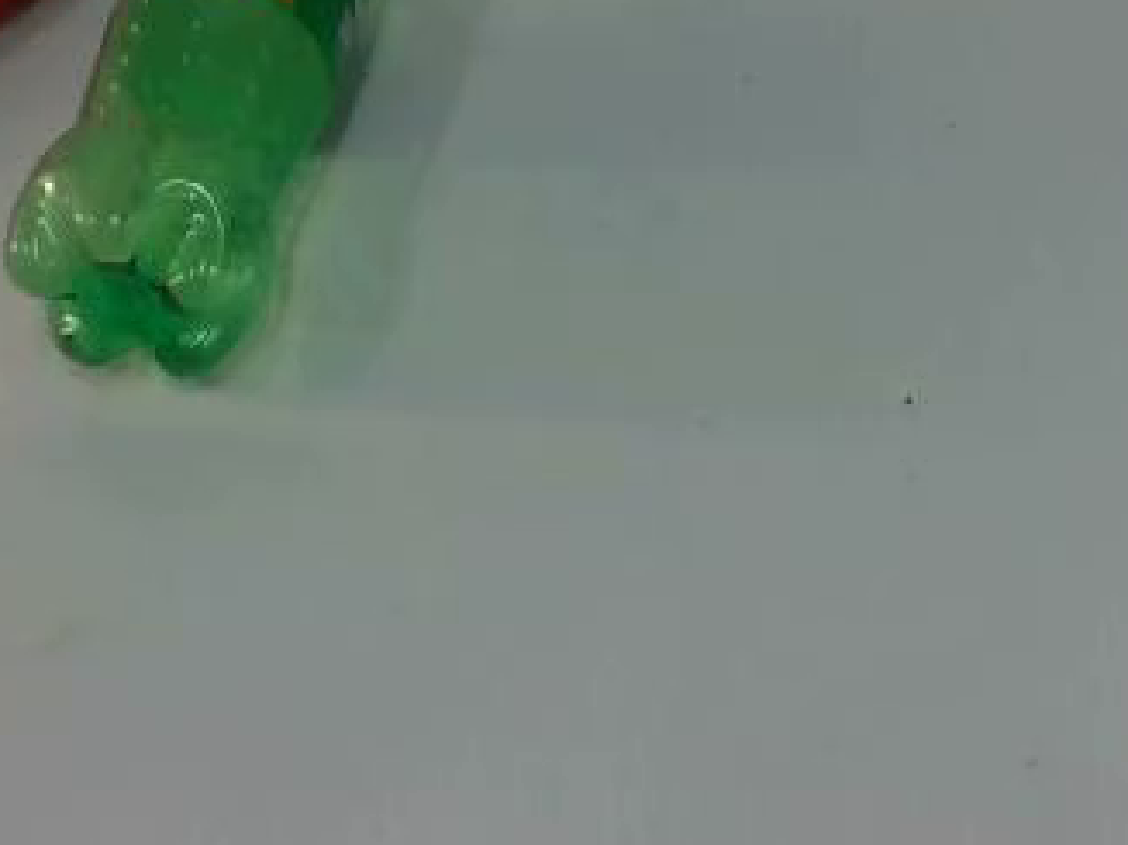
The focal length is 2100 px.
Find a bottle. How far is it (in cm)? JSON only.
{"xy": [150, 225], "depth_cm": 50.6}
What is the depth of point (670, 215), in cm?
57.4
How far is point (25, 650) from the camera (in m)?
0.480
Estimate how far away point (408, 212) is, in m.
0.576
